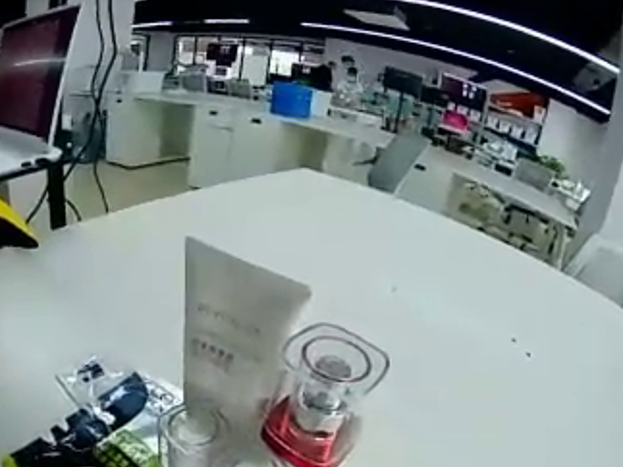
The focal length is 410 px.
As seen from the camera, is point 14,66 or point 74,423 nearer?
point 74,423

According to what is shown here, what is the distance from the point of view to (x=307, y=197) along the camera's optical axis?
95.0 cm

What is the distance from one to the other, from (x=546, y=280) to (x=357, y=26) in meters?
5.66

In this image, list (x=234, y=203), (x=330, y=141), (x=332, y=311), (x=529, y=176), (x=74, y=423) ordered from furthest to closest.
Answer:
(x=529, y=176) → (x=330, y=141) → (x=234, y=203) → (x=332, y=311) → (x=74, y=423)

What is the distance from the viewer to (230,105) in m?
2.96

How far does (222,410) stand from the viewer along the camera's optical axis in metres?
0.17

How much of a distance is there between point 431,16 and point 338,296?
5.42 m

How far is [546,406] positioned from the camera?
0.41m

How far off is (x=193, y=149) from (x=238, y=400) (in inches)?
123.26

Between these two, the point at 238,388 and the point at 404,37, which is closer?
the point at 238,388

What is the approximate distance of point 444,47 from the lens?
524.5 cm

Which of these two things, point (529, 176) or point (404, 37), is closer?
point (529, 176)

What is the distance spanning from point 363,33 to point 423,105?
1.59 m

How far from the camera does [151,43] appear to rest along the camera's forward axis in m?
5.11

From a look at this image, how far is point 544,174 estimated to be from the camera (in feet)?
11.63

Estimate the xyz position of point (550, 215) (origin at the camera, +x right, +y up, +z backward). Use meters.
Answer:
(1.359, 0.175, -2.032)

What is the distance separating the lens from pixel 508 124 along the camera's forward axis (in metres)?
5.32

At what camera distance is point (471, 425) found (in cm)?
35.5

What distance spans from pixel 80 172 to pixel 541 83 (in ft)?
19.42

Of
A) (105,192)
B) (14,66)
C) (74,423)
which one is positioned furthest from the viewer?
(105,192)

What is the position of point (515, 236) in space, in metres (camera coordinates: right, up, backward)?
(1.997, 0.068, -3.632)

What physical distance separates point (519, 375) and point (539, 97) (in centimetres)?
595.1

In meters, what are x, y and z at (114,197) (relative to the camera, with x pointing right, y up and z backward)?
(-1.398, 0.307, -2.714)
